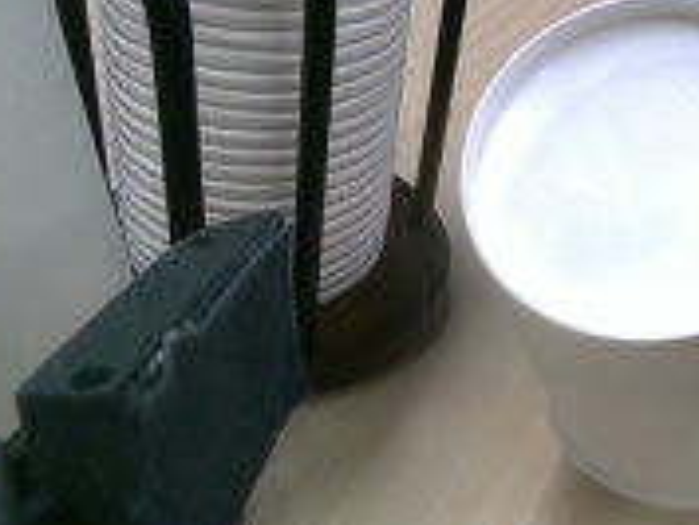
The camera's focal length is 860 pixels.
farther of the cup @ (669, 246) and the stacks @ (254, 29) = the stacks
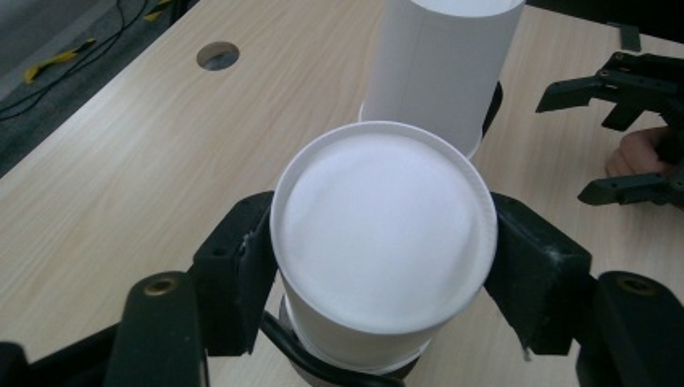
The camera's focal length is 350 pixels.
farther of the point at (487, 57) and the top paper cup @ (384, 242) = the point at (487, 57)
